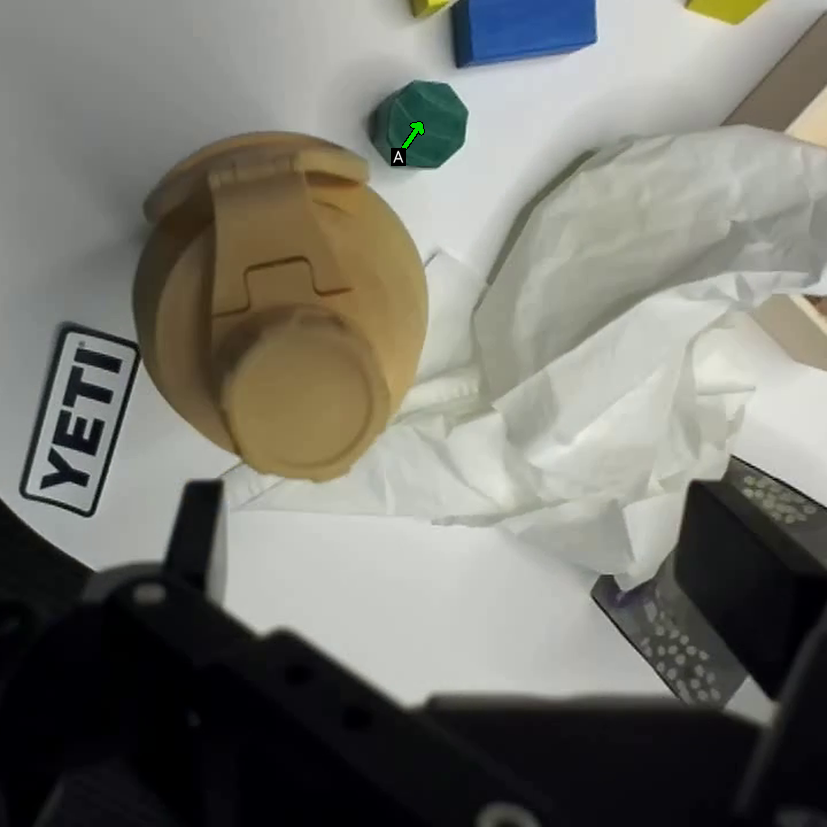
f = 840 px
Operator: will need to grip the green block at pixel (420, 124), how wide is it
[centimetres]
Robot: 4.6cm.
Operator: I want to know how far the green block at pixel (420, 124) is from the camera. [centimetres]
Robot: 40.6cm.
